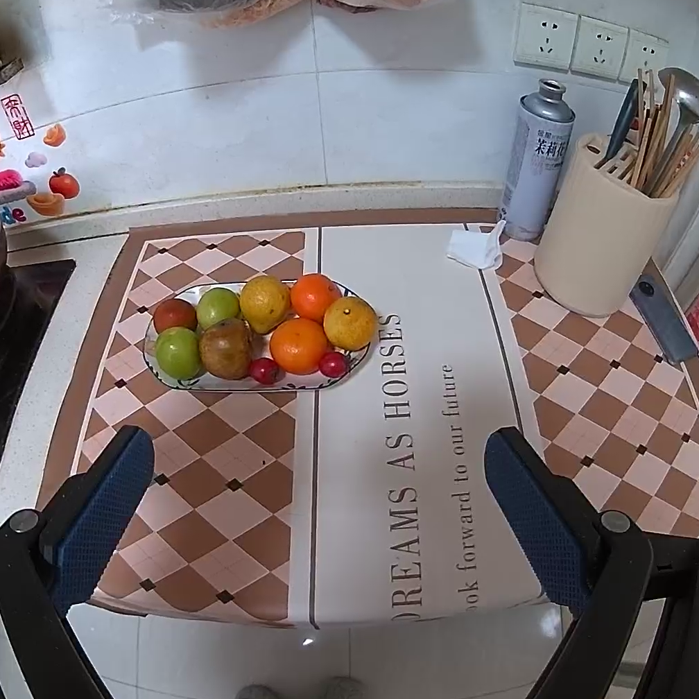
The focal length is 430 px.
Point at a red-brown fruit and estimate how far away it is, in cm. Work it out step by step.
Pixel: (175, 315)
Endpoints: (153, 316), (196, 313)
Apparent size = √((196 - 153)² + (316 - 313)²) = 43 px
Real size ≈ 5.2 cm
Depth = focal length × real size / apparent size = 430 × 5.2 / 43 = 52.0 cm
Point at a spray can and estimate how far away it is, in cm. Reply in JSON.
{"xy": [535, 159], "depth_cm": 48.9}
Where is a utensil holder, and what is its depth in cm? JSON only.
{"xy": [605, 227], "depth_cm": 40.0}
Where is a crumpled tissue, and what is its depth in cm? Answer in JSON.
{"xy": [476, 249], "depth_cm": 57.4}
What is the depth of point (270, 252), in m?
0.619
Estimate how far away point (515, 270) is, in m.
0.561
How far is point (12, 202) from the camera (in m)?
0.631
